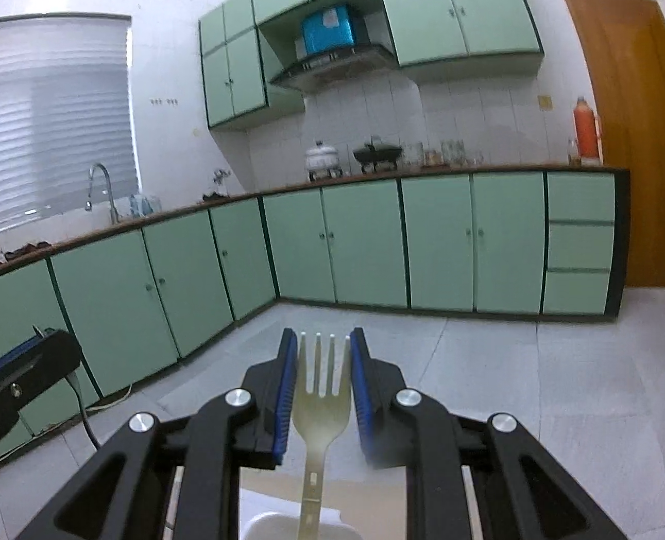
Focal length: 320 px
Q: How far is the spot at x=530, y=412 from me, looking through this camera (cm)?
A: 85.8 centimetres
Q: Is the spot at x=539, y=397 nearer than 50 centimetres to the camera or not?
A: nope
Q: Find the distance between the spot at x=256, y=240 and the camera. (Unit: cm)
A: 199.0 centimetres
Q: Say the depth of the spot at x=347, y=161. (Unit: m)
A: 2.169 metres
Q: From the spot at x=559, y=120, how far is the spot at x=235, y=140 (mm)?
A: 2426 millimetres
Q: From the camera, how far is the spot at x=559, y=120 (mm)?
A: 1371 millimetres
